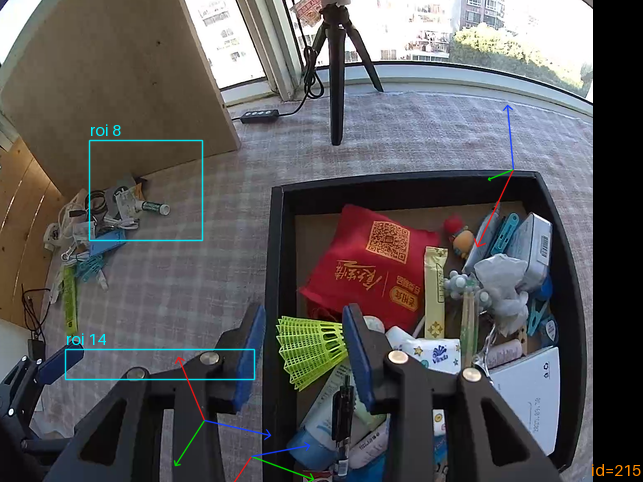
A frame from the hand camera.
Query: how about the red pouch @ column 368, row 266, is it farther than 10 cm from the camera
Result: yes
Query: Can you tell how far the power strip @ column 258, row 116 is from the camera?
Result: 37.1 cm
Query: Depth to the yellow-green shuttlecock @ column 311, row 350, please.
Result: 16.9 cm
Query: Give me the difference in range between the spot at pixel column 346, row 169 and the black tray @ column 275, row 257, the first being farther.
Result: 8.1 cm
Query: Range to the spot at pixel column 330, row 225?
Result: 27.4 cm
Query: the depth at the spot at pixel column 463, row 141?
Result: 28.1 cm
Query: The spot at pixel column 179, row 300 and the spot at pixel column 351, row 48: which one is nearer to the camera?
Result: the spot at pixel column 179, row 300
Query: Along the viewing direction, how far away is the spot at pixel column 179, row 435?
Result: 4.4 cm
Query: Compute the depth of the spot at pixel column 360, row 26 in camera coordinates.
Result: 30.8 cm
